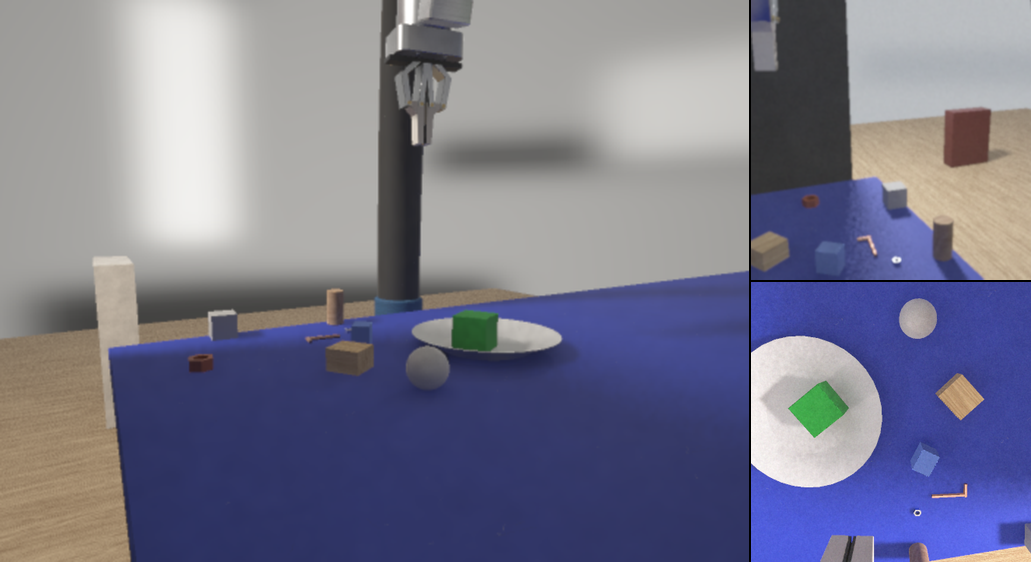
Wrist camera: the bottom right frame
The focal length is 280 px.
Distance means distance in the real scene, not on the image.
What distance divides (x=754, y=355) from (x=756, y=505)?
0.205 metres

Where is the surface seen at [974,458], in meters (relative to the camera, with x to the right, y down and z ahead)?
(0.112, 0.049, 0.380)

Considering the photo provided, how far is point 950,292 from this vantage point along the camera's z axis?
1.089 feet

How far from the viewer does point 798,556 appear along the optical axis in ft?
1.355

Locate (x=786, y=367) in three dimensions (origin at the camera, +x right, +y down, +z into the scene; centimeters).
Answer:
(-12.7, -6.6, 34.4)

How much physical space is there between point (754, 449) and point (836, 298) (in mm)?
212

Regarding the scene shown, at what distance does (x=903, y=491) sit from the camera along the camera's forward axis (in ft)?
1.281

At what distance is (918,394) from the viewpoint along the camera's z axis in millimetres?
359

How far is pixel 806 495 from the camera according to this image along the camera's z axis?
0.391m

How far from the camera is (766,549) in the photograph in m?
0.410

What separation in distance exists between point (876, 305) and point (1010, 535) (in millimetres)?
367

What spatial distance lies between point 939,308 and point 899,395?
0.377 feet

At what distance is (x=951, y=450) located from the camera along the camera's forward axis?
1.237 ft

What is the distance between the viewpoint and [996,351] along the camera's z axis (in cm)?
34.8

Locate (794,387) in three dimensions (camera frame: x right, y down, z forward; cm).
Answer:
(-12.1, -4.3, 35.3)

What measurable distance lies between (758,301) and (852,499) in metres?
0.277

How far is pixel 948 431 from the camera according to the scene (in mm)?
371
